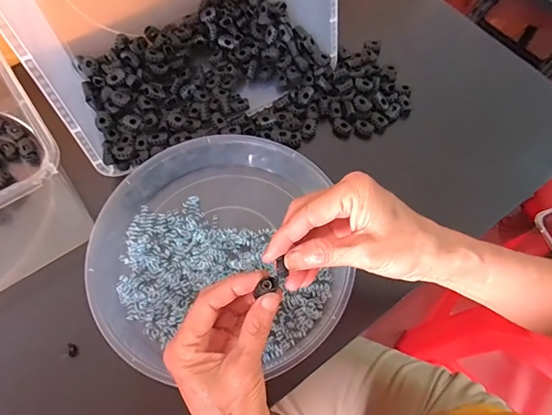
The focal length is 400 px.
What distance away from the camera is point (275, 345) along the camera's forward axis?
14.00 inches

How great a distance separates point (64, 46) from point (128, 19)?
0.077m

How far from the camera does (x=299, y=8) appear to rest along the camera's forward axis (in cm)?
47.4

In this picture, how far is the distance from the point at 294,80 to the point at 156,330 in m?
0.310

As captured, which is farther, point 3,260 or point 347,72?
point 347,72

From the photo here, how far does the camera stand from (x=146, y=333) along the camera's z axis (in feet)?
1.193

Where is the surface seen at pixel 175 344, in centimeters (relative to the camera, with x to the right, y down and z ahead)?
(-6.5, 8.9, 26.6)

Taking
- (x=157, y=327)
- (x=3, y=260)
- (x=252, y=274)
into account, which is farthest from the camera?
(x=3, y=260)

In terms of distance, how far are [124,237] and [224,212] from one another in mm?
101

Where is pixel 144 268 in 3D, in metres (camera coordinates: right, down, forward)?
(-0.125, 0.058, 0.388)

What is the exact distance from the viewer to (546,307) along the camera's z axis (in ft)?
0.986

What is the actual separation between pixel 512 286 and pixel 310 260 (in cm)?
15.4

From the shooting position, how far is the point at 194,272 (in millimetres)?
382

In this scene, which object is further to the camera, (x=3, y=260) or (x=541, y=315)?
(x=3, y=260)

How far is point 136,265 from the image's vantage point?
0.389m

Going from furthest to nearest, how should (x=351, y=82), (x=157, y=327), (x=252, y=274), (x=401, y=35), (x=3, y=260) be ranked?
1. (x=401, y=35)
2. (x=351, y=82)
3. (x=3, y=260)
4. (x=157, y=327)
5. (x=252, y=274)

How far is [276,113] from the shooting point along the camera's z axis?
0.471 m

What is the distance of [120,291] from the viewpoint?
0.379 meters

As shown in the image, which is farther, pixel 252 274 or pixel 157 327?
pixel 157 327

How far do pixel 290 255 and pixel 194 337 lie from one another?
3.24 inches

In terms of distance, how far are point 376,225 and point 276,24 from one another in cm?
33.3

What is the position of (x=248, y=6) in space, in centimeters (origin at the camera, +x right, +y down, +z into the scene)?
(-3.5, -25.2, 50.5)

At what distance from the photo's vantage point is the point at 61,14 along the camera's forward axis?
43.3 cm
